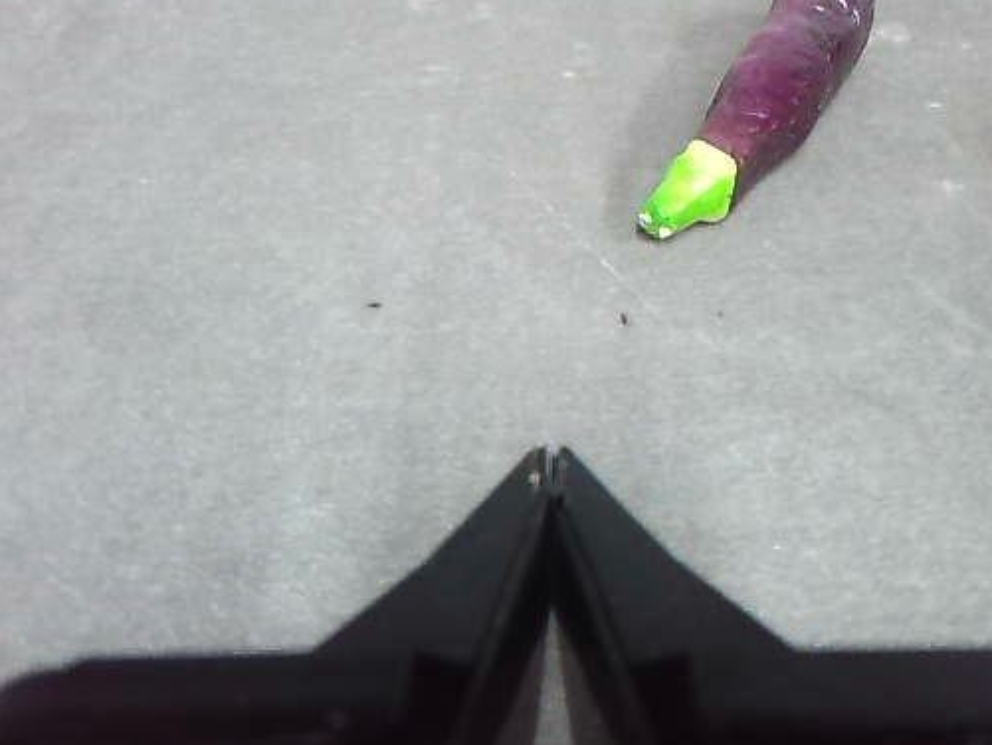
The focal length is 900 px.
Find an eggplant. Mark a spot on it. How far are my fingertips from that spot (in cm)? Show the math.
Where the fingertips would meet: at (548, 478), depth ≈ 13.3 cm
Eggplant: at (765, 90), depth ≈ 30.0 cm
Ahead = object depth − fingertip depth = 30.0 − 13.3 = 16.7 cm
Right of the fingertips ≈ 7.2 cm
Down from the fingertips ≈ -9.6 cm
Distance = √(ahead² + right² + down²) = √(16.7² + 7.2² + (-9.6)²) = 20.6 cm
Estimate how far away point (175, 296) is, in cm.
26.3
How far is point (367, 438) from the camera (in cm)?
22.8
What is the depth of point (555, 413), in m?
0.236
